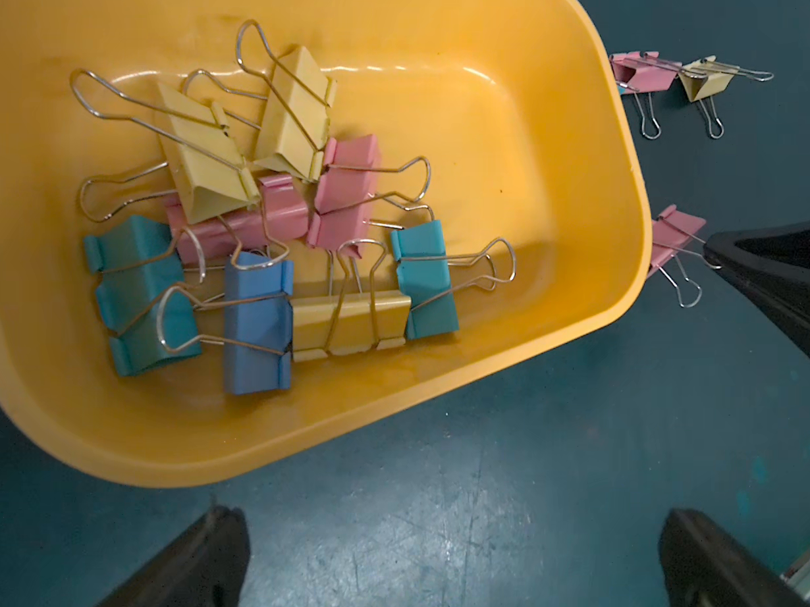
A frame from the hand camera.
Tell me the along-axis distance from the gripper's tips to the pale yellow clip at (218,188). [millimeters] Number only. 100
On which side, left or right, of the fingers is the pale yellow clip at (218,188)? left
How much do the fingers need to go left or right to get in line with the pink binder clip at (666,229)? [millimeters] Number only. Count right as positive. +135
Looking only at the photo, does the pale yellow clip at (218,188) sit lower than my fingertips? no
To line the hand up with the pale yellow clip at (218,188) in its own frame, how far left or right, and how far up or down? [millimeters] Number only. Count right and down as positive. -87, -43
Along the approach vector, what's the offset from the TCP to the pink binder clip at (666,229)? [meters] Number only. 0.204
